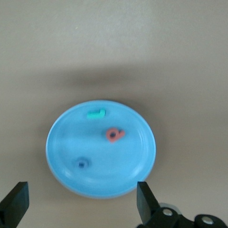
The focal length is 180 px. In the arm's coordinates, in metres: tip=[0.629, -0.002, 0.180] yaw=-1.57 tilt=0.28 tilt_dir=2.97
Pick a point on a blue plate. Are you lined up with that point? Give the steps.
Blue plate: pixel (131, 159)
Spot straight below the gripper: (93, 116)
Gap right in the image ≈ 0.072 m
Gap up in the image ≈ -0.090 m
Image right, in the arm's axes = (cos(yaw), sin(yaw)) = (cos(-1.57), sin(-1.57)) = (0.001, -1.000)
Image up, in the arm's axes = (-sin(yaw), cos(yaw)) = (1.000, 0.001)
Move = gap right × image right + gap up × image up = 0.072 × (0.001, -1.000) + (-0.090) × (1.000, 0.001) = (-0.090, -0.072) m
New position = tip + move = (0.629, -0.002) + (-0.090, -0.072) = (0.539, -0.074) m
Length of the move = √((-0.090)² + (-0.072)²) = 0.115 m
Lined up (within 0.02 m)? 0.115 ≥ 0.02, so no
